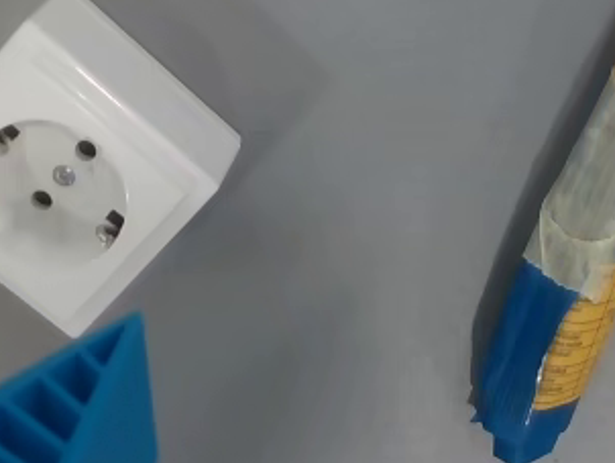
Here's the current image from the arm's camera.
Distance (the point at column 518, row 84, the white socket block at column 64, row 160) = 0.13 metres.
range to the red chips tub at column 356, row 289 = No red chips tub visible.
